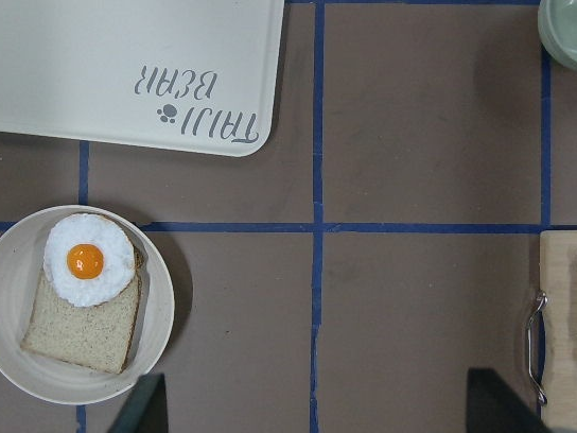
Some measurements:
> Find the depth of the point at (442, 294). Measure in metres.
0.522 m
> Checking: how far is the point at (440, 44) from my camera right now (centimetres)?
51.3 cm
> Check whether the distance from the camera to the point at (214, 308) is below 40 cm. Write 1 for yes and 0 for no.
0
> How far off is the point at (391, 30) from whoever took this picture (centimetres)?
51.2 cm
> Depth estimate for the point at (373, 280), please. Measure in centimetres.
51.9 cm
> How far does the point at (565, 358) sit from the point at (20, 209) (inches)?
23.0 in
